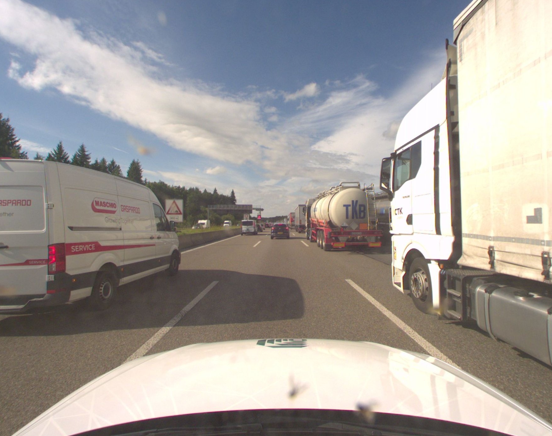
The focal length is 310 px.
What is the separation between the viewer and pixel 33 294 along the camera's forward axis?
4.07m

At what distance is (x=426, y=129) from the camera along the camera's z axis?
4.91 m

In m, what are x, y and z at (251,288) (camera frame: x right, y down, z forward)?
(-0.57, 1.63, 7.19)

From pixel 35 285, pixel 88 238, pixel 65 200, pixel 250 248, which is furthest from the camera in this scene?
pixel 250 248

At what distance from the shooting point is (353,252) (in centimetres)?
1521

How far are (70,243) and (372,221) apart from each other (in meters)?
13.2

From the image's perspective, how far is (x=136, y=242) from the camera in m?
6.77

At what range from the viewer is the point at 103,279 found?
17.8 ft

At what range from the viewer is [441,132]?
173 inches

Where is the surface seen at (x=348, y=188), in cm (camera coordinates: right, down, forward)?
(353, -140, 1487)

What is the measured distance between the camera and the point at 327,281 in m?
7.97

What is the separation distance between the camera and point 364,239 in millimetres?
16277

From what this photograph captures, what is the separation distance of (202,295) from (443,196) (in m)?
4.91

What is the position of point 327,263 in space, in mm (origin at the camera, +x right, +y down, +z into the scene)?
(1929, 1659, 11227)

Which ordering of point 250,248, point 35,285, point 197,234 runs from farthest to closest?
point 197,234 → point 250,248 → point 35,285

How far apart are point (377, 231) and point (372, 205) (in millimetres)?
1256

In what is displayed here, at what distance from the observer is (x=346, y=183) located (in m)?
15.5

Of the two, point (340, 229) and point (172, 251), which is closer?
point (172, 251)

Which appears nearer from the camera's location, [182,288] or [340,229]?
[182,288]

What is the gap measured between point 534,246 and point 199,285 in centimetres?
652

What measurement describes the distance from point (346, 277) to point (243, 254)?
7488mm

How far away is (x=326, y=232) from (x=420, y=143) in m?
11.1

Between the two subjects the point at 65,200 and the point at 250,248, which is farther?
the point at 250,248
